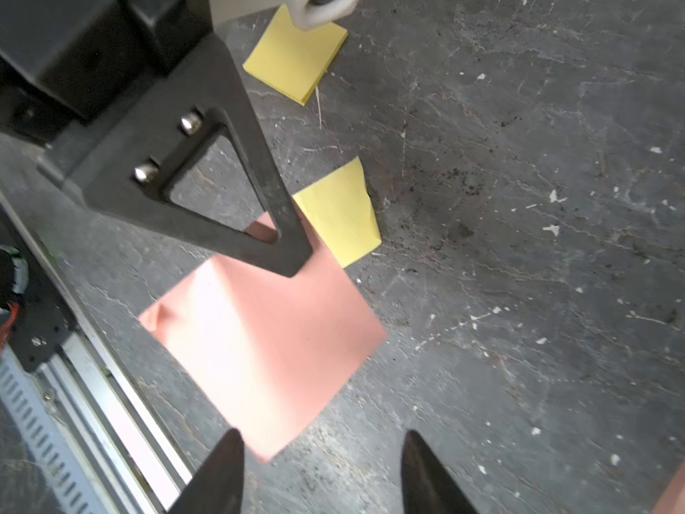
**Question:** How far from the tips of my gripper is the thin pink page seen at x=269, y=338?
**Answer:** 2 in

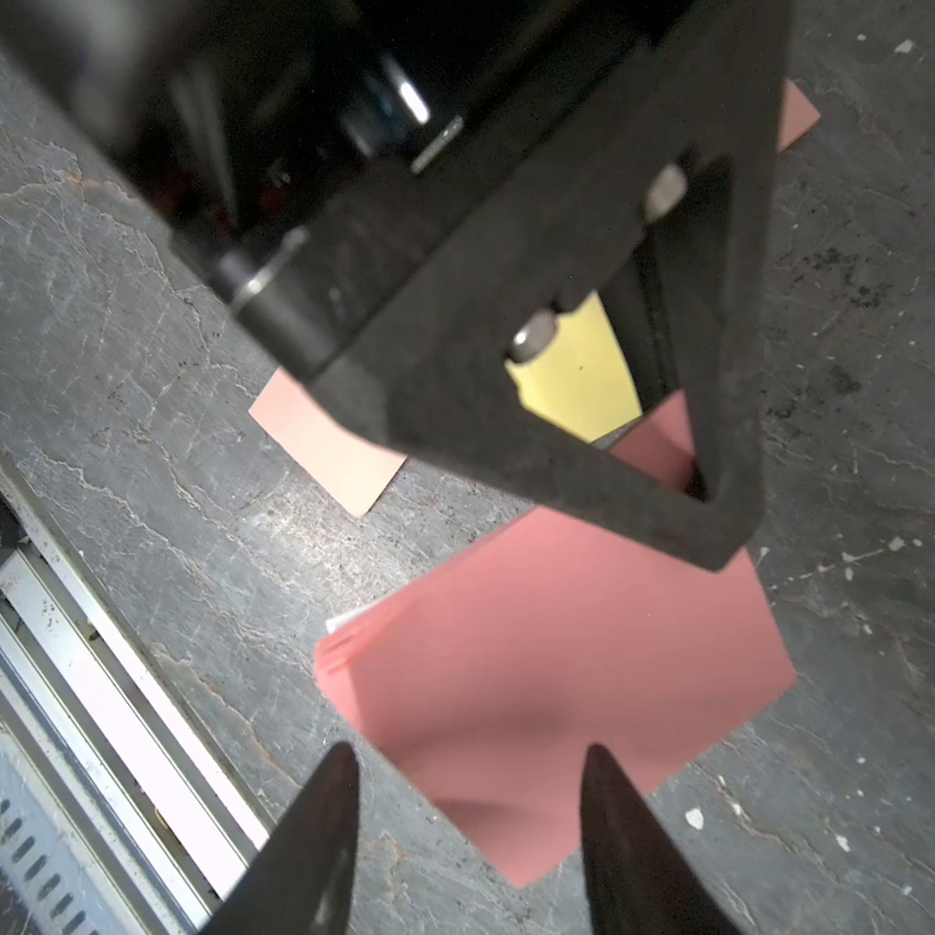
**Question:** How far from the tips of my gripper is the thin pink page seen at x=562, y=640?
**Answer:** 1 in

